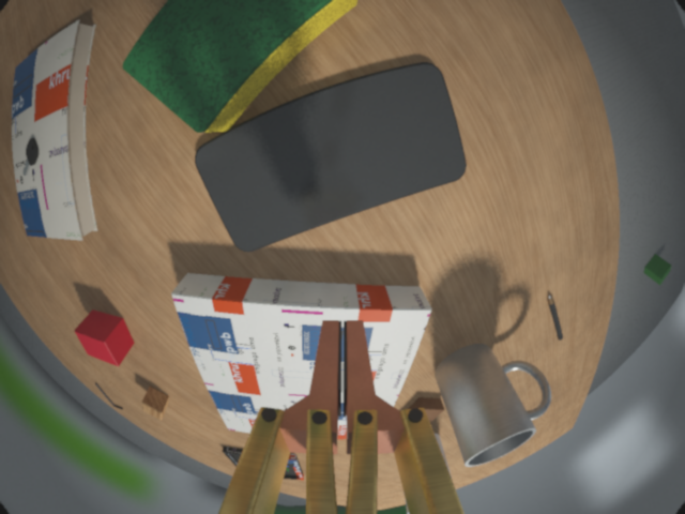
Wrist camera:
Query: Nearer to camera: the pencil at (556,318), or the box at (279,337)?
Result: The box sits closer.
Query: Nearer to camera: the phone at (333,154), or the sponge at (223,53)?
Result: The sponge sits closer.
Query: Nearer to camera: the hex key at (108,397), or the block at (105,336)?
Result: The block sits closer.
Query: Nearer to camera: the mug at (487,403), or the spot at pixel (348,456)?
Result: The mug at (487,403) sits closer.
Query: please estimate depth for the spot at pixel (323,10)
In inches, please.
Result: Around 3.2 in.
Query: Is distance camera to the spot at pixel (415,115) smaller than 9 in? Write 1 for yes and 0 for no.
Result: 1
